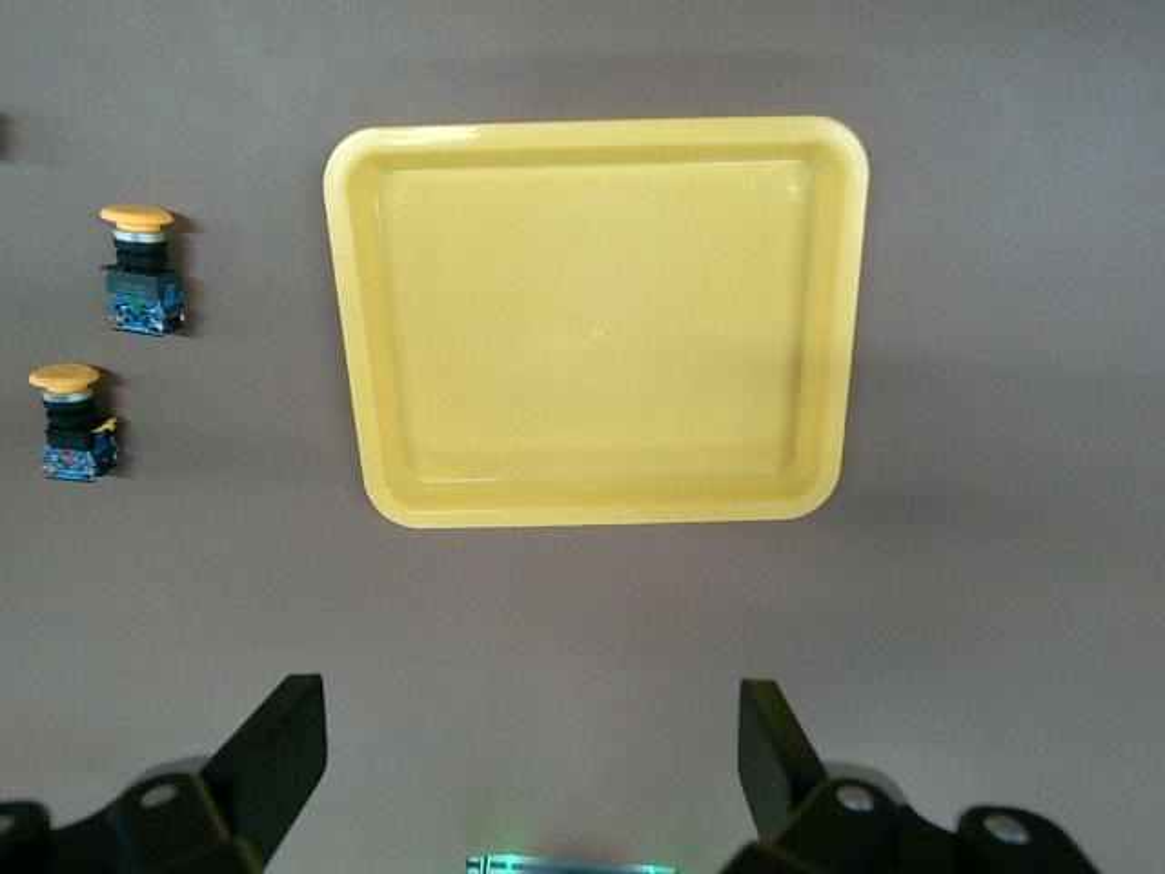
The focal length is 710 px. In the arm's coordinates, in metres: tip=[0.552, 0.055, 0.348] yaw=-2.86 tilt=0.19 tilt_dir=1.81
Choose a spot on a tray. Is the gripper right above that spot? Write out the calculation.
Tray: pixel (601, 505)
Going straight down, the gripper lands at: (569, 376)
Gap right in the picture: about 0.021 m
Gap up in the picture: about -0.090 m
Picture right, in the arm's axes = (cos(yaw), sin(yaw)) = (cos(-2.86), sin(-2.86)) = (-0.961, -0.278)
Picture up, in the arm's axes = (-sin(yaw), cos(yaw)) = (0.278, -0.961)
Move = gap right * picture right + gap up * picture up = 0.021 * (-0.961, -0.278) + (-0.090) * (0.278, -0.961) = (-0.045, 0.081) m
Goal = tip + move = (0.552, 0.055) + (-0.045, 0.081) = (0.507, 0.136) m
Length of the move = sqrt((-0.045)^2 + 0.081^2) = 0.093 m
Lined up (within 0.02 m)? 0.093 >= 0.02, so no
